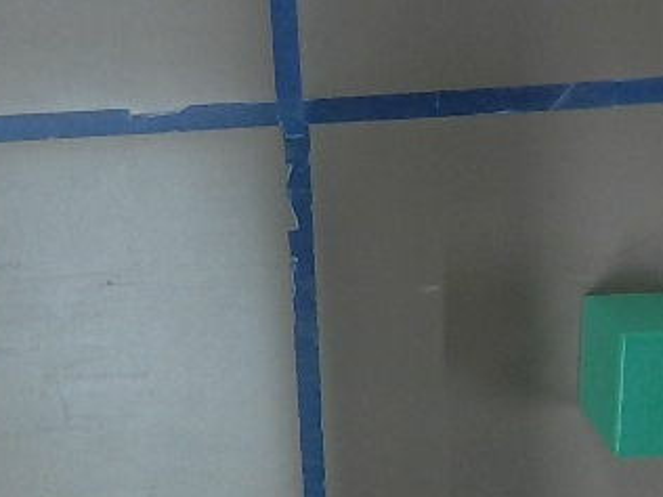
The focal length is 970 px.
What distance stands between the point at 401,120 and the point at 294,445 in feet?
0.472

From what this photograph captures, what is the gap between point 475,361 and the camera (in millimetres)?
406

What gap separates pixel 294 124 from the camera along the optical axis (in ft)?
1.243

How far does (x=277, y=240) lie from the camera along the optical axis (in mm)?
390

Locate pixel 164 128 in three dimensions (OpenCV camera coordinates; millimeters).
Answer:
(-65, -46, 377)

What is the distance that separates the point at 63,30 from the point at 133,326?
0.120 m

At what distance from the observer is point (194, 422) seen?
40.8 centimetres

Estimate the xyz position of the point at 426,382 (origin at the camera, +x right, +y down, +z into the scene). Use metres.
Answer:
(0.040, 0.056, 0.407)

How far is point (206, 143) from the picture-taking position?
0.379 m

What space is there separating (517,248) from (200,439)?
0.506ft

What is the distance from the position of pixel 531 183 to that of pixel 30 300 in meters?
0.207

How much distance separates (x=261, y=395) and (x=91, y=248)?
93 mm

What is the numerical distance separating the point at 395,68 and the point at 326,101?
29 millimetres

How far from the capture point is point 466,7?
1.217ft

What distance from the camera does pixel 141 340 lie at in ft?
1.306

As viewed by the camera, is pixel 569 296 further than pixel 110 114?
Yes

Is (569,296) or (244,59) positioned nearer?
(244,59)

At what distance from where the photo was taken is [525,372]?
40.8 centimetres

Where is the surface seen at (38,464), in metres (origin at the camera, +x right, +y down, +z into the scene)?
(-0.126, 0.093, 0.410)

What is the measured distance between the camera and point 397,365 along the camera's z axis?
15.95 inches

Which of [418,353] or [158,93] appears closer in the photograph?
[158,93]
